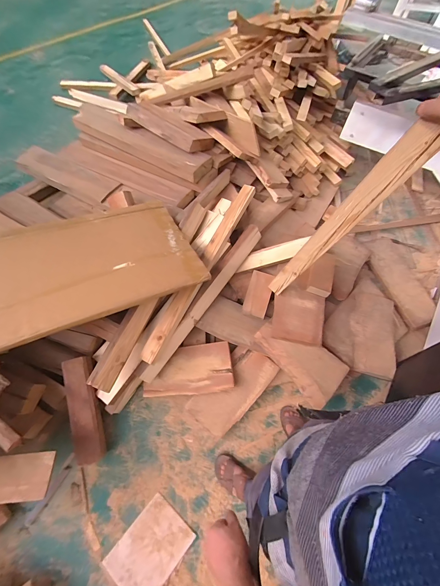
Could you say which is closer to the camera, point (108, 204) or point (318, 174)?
point (108, 204)

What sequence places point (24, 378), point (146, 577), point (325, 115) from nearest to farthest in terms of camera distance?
point (146, 577)
point (24, 378)
point (325, 115)

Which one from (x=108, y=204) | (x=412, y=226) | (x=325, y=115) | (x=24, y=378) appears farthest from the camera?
(x=325, y=115)

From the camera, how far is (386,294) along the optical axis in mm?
1659

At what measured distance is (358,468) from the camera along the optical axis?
1.039ft

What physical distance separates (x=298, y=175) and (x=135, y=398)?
1.803 meters

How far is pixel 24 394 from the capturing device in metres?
1.171

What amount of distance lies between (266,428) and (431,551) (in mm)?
1233

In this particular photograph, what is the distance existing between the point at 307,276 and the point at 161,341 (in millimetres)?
797

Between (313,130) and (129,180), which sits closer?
(129,180)

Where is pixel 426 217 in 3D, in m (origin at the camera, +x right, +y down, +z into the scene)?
(1.509, -0.556, 2.049)

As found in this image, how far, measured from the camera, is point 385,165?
0.605m

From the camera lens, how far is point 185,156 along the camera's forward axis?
166.8cm

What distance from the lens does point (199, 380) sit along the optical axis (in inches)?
52.15

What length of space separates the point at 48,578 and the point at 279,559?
1120 millimetres

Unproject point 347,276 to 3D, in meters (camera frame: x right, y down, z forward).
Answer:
(0.744, -0.097, 1.639)

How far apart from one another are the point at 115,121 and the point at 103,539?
2205mm

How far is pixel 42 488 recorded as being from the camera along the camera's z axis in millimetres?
929

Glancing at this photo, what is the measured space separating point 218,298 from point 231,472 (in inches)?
31.26

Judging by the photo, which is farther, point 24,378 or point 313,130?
point 313,130

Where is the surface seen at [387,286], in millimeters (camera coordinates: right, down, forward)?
(992, -40, 1651)

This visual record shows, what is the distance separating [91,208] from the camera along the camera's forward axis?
1.782 metres

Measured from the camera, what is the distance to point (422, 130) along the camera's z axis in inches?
20.31
